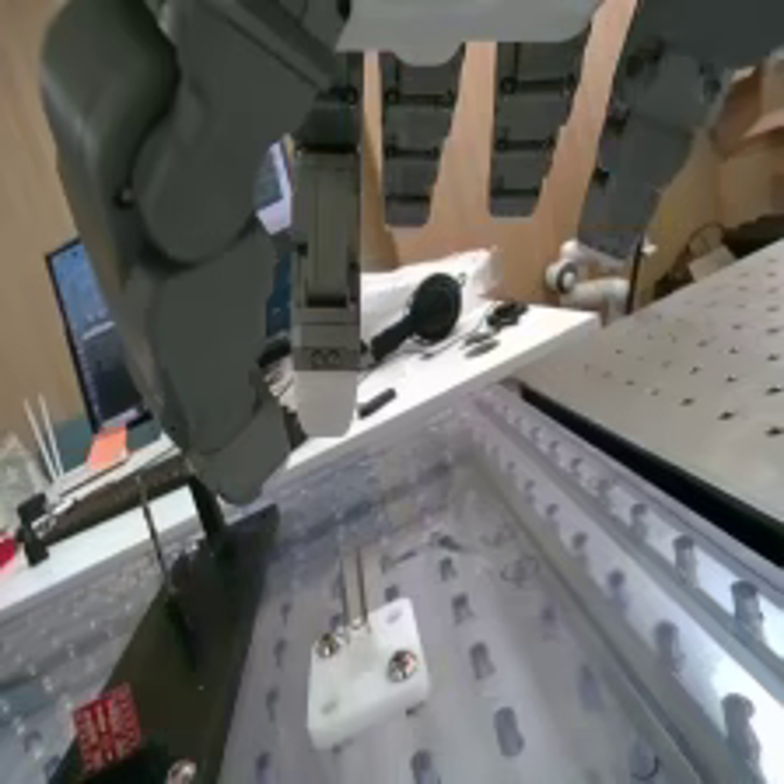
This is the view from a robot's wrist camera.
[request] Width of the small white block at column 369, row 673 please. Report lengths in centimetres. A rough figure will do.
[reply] 4
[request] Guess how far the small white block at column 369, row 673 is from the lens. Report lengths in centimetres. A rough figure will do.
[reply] 16
